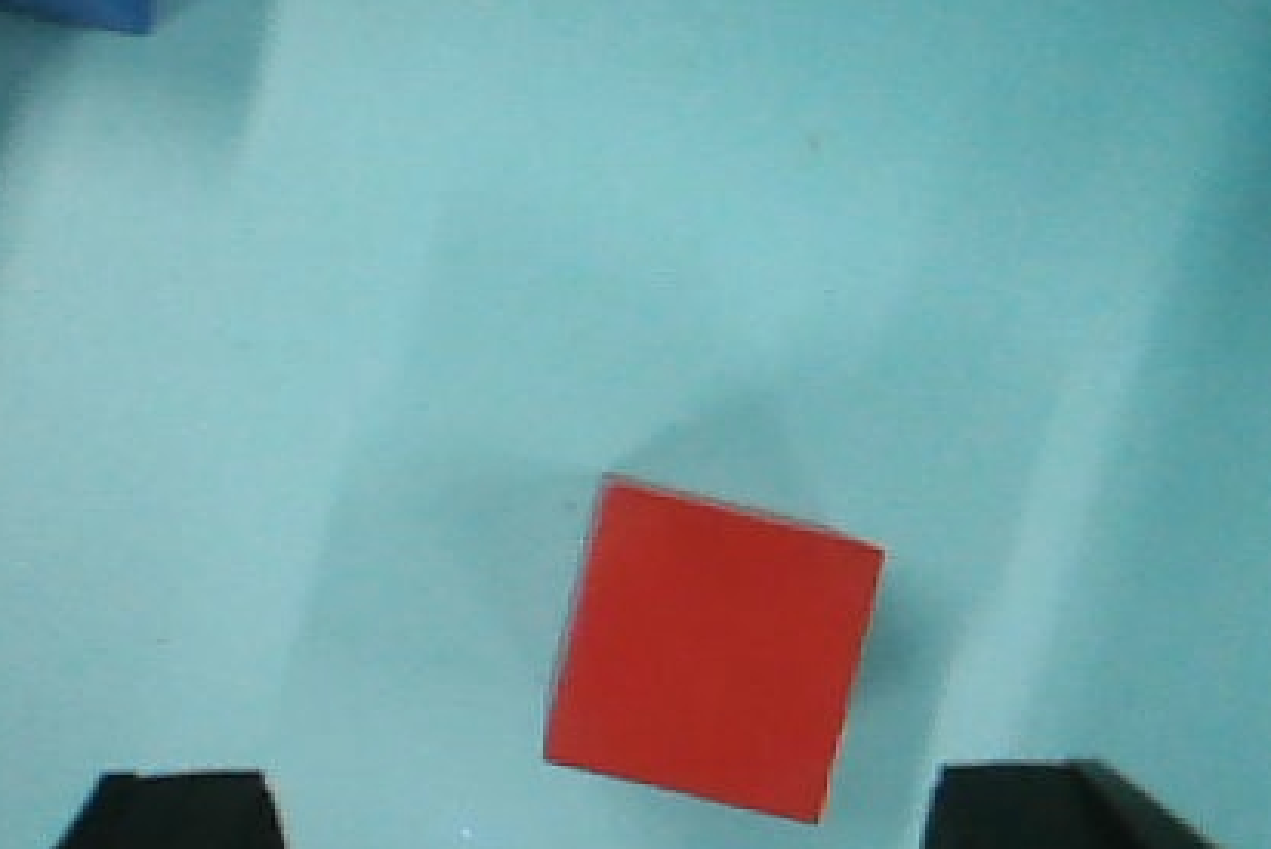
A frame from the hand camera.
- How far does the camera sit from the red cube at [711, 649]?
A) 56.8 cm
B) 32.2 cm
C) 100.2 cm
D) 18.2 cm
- D
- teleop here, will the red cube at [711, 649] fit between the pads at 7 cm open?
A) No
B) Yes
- B
